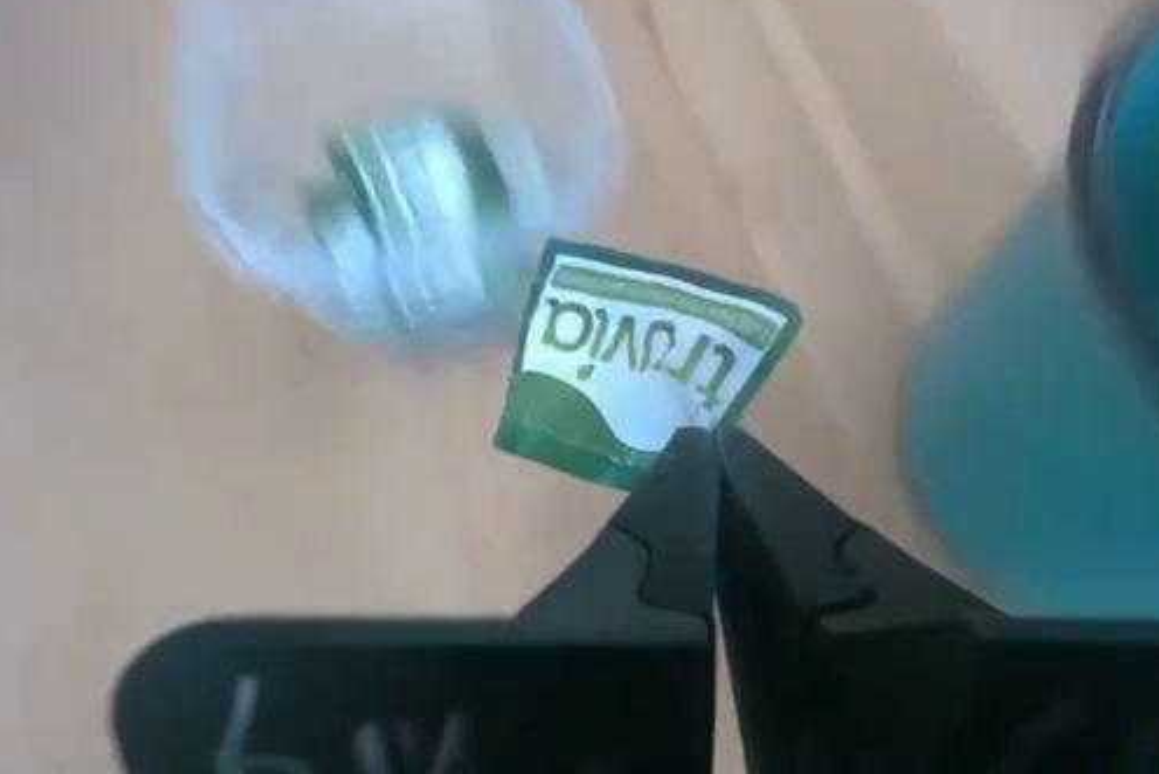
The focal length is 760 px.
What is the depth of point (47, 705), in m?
0.154
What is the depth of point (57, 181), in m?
0.208
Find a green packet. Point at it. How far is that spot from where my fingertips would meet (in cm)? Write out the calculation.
Where the fingertips would meet: at (701, 480), depth ≈ 10.9 cm
Green packet: at (655, 342), depth ≈ 11.5 cm
Forward = object depth - fingertip depth = 11.5 - 10.9 = 0.6 cm
Right of the fingertips ≈ -0.6 cm
Down from the fingertips ≈ -2.0 cm
Distance = √(forward² + right² + down²) = √(0.6² + (-0.6)² + (-2.0)²) = 2.2 cm
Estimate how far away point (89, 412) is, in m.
0.180
